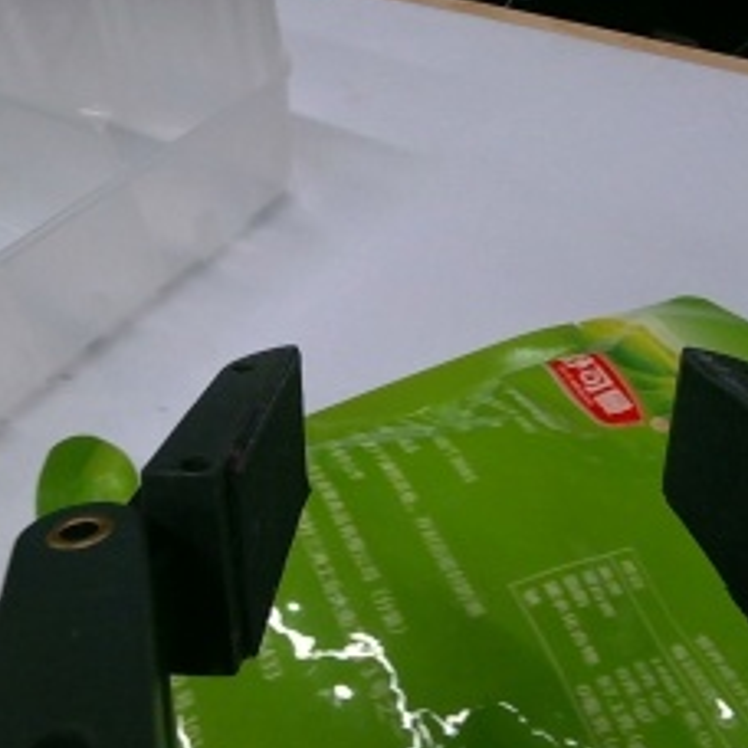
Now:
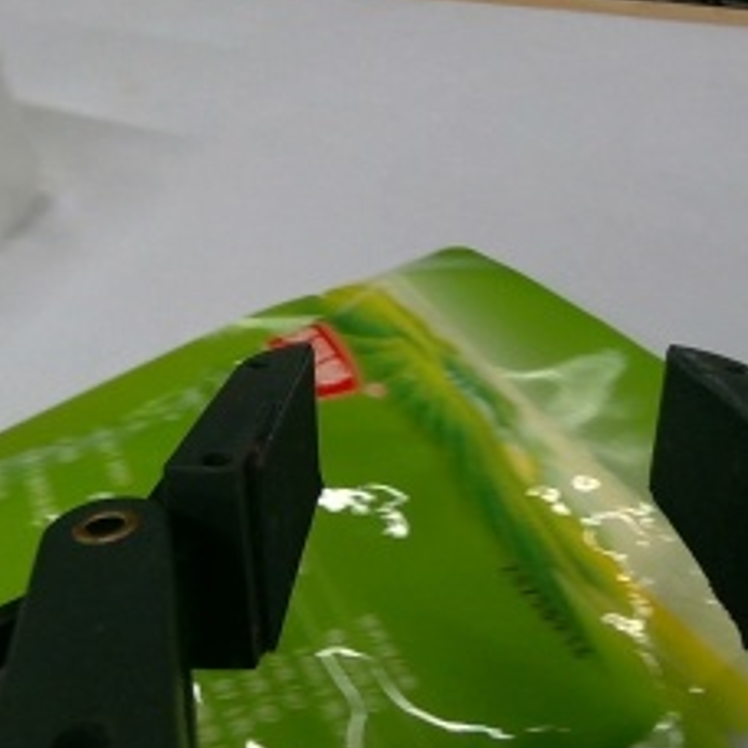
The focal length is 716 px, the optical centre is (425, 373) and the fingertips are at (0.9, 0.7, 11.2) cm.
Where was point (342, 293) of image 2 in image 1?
[600, 326]
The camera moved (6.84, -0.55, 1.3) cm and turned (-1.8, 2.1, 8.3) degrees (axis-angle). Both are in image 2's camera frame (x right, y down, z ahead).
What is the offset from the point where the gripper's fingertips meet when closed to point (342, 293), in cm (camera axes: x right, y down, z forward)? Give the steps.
Match in image 1: (600, 326)
Lens distortion: small
With the camera's turn undone = (600, 326) rotated by (1.8, -2.1, -8.3) degrees = (563, 281)
Disparity in x = 563 - 342 = 221 px
Pixels from centre = 563 - 425 = 138 px
Depth = (focal length * move right - pixels from centre * move ahead) / disparity = (716 * 6.84 - 138 * 1.3) / 221 = (4897.44 - 179.4) / 221 = 4718.04 / 221 = 21.3 cm
Right of the camera = (x - centre x) * depth / focal length = (342 - 425) * 21.3 / 716 = -2.5 cm
Down from the camera = (y - centre y) * depth / focal length = (293 - 373) * 21.3 / 716 = -2.4 cm
From the fingertips = (right, down, depth) - fingertips = (-2.5, -2.4, 21.3) - (0.9, 0.7, 11.2) = (-3.4, -3.1, 10.1) cm
Would the fingertips close on that exact spot? no
